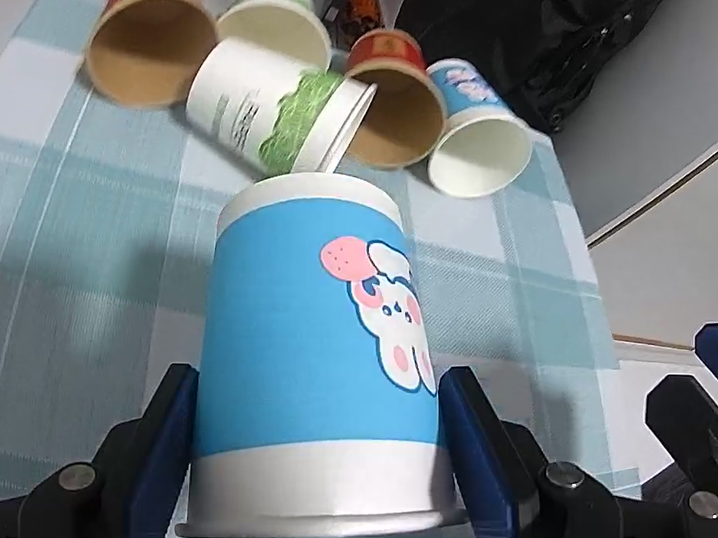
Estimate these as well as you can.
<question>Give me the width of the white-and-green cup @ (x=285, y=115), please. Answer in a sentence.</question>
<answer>Measured across, the white-and-green cup @ (x=285, y=115) comes to 5.7 centimeters.</answer>
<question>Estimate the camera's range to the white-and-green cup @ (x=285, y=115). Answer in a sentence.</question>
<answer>Measured from the camera, the white-and-green cup @ (x=285, y=115) is 22.7 centimeters away.</answer>
